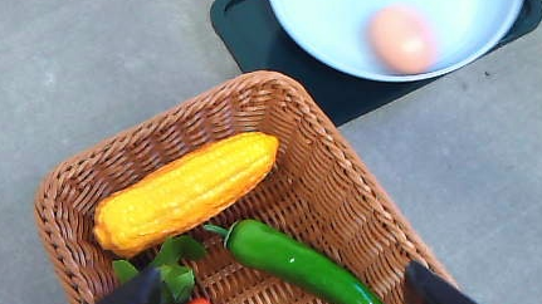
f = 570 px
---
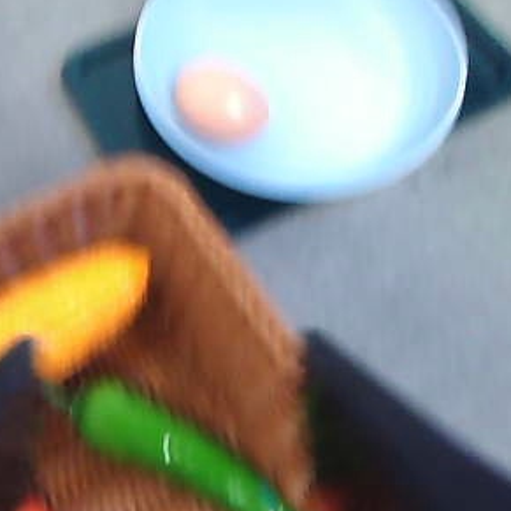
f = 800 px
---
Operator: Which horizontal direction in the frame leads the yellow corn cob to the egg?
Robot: right
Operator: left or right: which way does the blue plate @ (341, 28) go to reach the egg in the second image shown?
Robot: left
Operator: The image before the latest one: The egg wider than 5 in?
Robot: no
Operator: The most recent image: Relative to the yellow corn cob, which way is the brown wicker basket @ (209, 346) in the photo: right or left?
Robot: right
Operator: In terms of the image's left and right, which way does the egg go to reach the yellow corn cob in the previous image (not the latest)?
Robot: left
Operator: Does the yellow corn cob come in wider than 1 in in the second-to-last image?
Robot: yes
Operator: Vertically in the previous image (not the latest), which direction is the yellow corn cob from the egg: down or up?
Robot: down
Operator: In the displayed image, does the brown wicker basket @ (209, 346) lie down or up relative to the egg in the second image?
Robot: down
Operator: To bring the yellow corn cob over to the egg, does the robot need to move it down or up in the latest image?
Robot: up
